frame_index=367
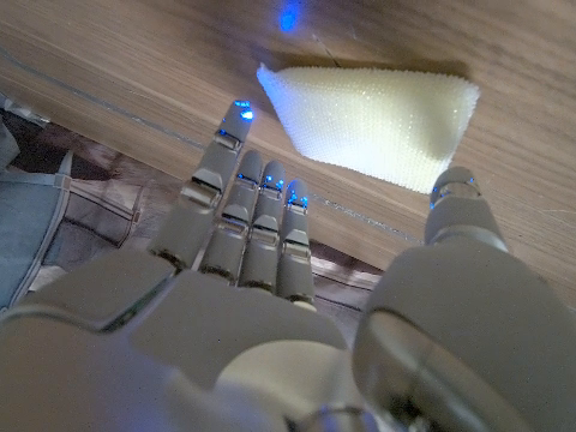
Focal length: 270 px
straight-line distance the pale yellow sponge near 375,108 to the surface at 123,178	59.8cm
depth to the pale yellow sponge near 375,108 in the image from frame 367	13.4cm
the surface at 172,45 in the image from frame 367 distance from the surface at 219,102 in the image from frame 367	5.2cm
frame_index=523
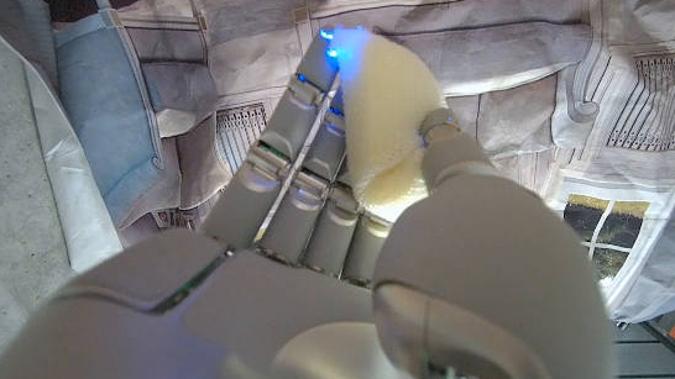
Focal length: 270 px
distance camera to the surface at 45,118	53.2cm
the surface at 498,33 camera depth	57.7cm
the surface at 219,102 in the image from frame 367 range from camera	22.5cm
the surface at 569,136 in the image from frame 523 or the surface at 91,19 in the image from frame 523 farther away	The surface at 569,136 in the image from frame 523
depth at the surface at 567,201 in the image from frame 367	16.4cm
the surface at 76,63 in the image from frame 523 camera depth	52.8cm
